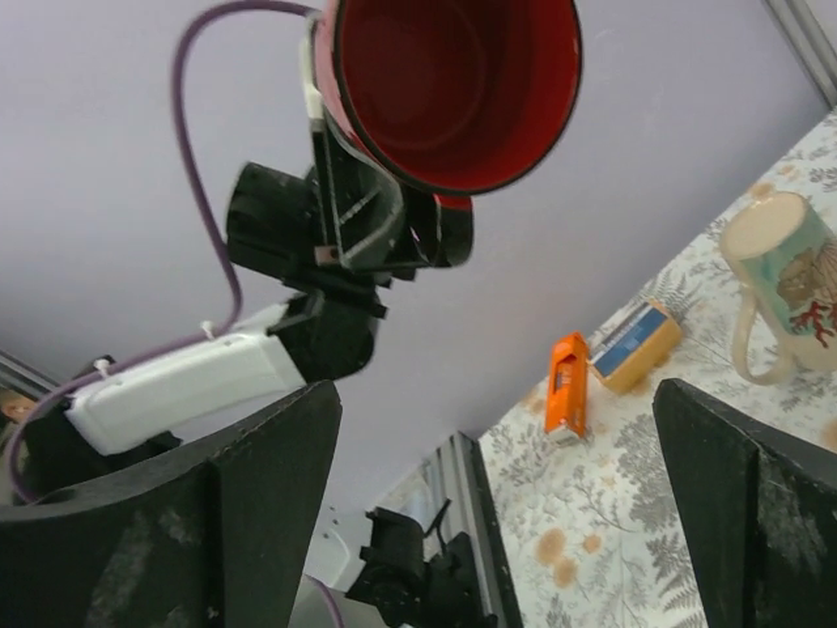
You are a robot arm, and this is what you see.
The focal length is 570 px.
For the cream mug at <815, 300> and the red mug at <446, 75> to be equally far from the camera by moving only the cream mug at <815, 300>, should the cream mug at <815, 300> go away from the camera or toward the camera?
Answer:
toward the camera
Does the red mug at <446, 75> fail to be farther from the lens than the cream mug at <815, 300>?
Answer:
yes
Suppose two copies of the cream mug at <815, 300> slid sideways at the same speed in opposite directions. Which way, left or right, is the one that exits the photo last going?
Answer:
left
